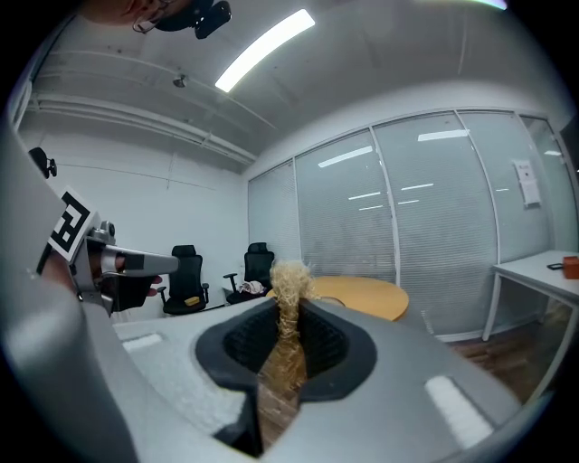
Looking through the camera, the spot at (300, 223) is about 1.80 m away.
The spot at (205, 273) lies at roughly 1.94 m from the camera.
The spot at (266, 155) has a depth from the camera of 2.29 m.
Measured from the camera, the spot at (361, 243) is 1.32 m away.
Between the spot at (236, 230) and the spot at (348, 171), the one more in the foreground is the spot at (348, 171).
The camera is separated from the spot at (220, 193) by 2.28 m.
